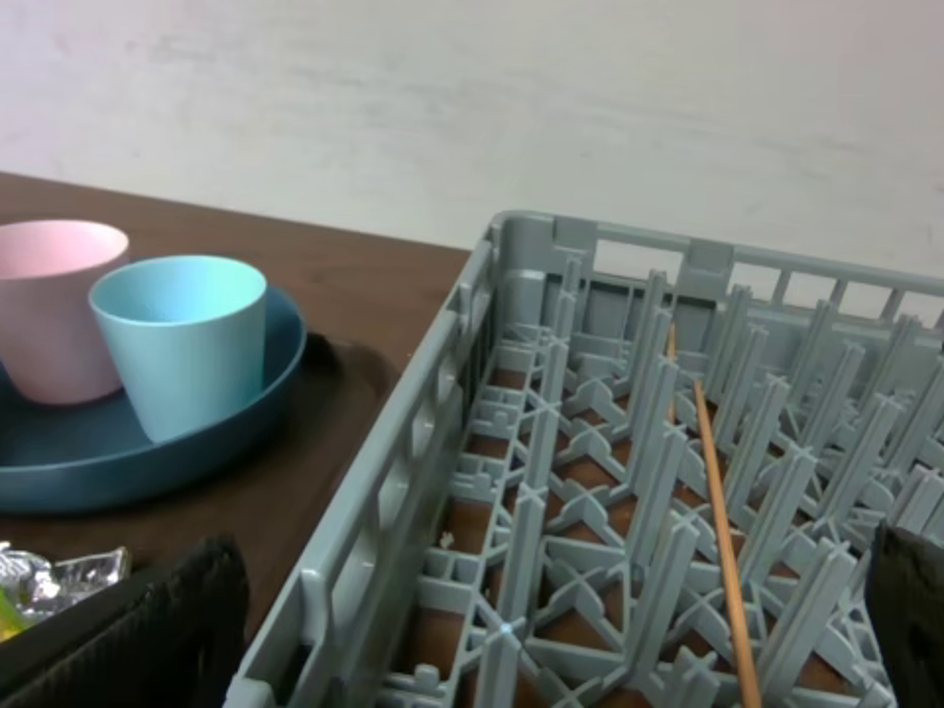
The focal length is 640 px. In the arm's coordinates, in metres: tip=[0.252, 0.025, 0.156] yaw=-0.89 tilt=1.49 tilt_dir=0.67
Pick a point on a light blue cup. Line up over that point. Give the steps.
Light blue cup: pixel (179, 303)
Going straight down, the gripper lands: below the picture
Gap right in the picture ~ -0.186 m
Gap up in the picture ~ 0.239 m
Picture right, in the arm's axes = (cos(yaw), sin(yaw)) = (cos(-0.89), sin(-0.89)) = (0.629, -0.777)
Picture up, in the arm's axes = (-sin(yaw), cos(yaw)) = (0.777, 0.629)
Move = gap right * picture right + gap up * picture up = -0.186 * (0.629, -0.777) + 0.239 * (0.777, 0.629) = (0.069, 0.295) m
New position = tip + move = (0.252, 0.025) + (0.069, 0.295) = (0.321, 0.320) m
Distance to move = sqrt(0.069**2 + 0.295**2) = 0.303 m
Lined up already (within 0.02 m)? 0.303 >= 0.02, so no
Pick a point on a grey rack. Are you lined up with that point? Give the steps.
Grey rack: pixel (931, 413)
Going straight down, the gripper lands: below the picture
Gap right in the picture ~ 0.248 m
Gap up in the picture ~ 0.254 m
Picture right, in the arm's axes = (cos(yaw), sin(yaw)) = (cos(-0.89), sin(-0.89)) = (0.629, -0.777)
Picture up, in the arm's axes = (-sin(yaw), cos(yaw)) = (0.777, 0.629)
Move = gap right * picture right + gap up * picture up = 0.248 * (0.629, -0.777) + 0.254 * (0.777, 0.629) = (0.353, -0.033) m
New position = tip + move = (0.252, 0.025) + (0.353, -0.033) = (0.605, -0.008) m
Distance to move = sqrt(0.353**2 + (-0.033)**2) = 0.355 m
Lined up (within 0.02 m)? 0.355 >= 0.02, so no
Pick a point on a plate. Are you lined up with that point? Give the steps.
Plate: pixel (69, 474)
Going straight down, the gripper lands: below the picture
Gap right in the picture ~ -0.181 m
Gap up in the picture ~ 0.131 m
Picture right, in the arm's axes = (cos(yaw), sin(yaw)) = (cos(-0.89), sin(-0.89)) = (0.629, -0.777)
Picture up, in the arm's axes = (-sin(yaw), cos(yaw)) = (0.777, 0.629)
Move = gap right * picture right + gap up * picture up = -0.181 * (0.629, -0.777) + 0.131 * (0.777, 0.629) = (-0.012, 0.223) m
New position = tip + move = (0.252, 0.025) + (-0.012, 0.223) = (0.240, 0.248) m
Distance to move = sqrt((-0.012)**2 + 0.223**2) = 0.223 m
Lined up (within 0.02 m)? 0.223 >= 0.02, so no
